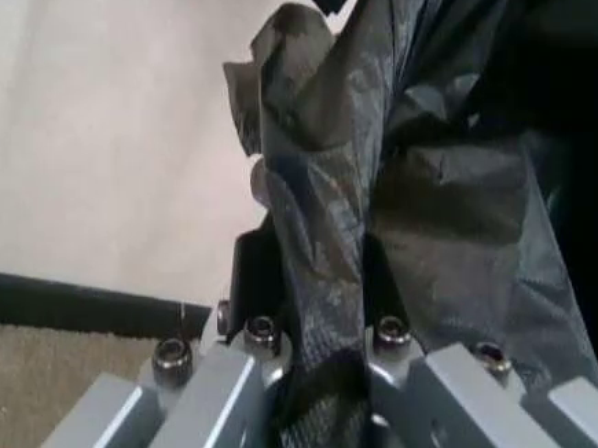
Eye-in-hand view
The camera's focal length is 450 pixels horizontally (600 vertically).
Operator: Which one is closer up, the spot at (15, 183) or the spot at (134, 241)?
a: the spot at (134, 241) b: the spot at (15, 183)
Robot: b
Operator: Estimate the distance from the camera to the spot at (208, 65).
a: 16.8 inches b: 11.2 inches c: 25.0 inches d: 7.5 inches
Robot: a
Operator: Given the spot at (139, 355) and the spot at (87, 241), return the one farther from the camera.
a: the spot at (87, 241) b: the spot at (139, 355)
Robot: b
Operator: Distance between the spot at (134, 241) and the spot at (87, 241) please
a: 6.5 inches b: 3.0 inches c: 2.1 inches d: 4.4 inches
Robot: c
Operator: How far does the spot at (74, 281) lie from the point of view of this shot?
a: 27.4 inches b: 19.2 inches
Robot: b
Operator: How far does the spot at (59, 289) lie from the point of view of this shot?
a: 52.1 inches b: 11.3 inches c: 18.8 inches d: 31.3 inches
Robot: c
